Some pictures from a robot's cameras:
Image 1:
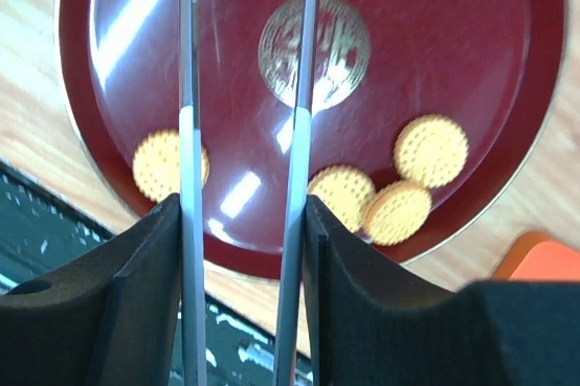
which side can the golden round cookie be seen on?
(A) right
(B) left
A
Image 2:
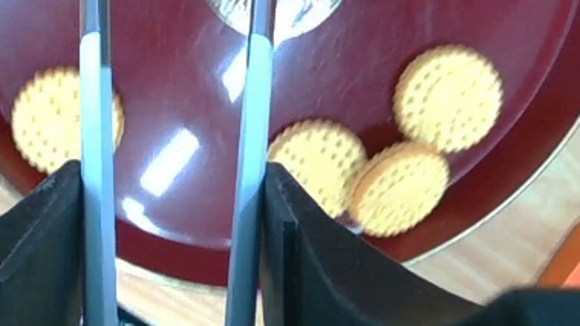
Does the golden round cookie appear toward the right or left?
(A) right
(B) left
A
